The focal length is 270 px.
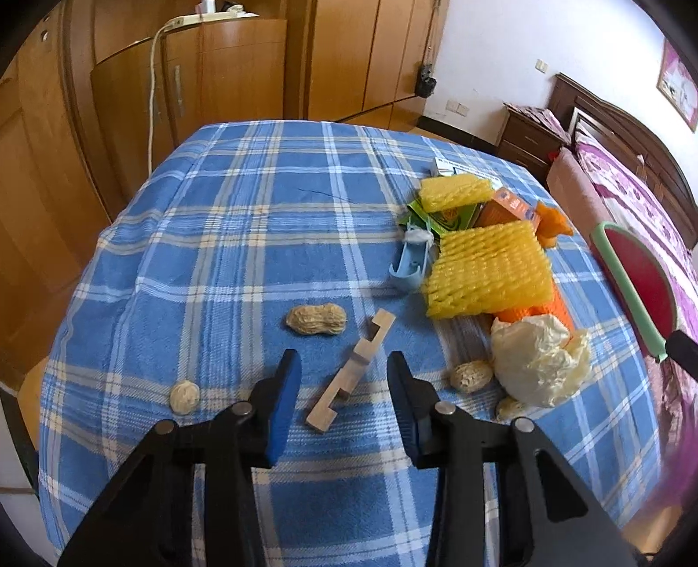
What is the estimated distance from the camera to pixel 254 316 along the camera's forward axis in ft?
0.489

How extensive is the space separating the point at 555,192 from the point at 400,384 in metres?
1.678

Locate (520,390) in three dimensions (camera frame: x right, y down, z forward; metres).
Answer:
(0.092, 0.057, 0.115)

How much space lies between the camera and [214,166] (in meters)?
0.244

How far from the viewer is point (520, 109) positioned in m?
1.278

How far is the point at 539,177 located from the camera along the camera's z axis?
4.673ft

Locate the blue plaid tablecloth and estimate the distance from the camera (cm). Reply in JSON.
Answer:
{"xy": [244, 226], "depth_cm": 19.3}

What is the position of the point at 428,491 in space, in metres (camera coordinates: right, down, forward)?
(0.040, 0.102, 0.101)

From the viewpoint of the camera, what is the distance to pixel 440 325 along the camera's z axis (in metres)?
0.162

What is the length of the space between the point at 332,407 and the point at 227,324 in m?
0.075

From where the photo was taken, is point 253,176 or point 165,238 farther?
point 253,176

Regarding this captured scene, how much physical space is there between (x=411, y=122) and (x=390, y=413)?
2.102 meters

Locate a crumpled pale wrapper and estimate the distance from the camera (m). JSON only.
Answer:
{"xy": [541, 358], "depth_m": 0.105}

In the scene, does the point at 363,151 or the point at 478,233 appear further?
the point at 363,151

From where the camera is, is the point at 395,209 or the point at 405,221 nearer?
the point at 405,221

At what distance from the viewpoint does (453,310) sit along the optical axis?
14.1cm

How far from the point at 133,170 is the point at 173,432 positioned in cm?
97.1

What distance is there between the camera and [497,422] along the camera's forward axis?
124 millimetres

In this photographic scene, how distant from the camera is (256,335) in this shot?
142 millimetres
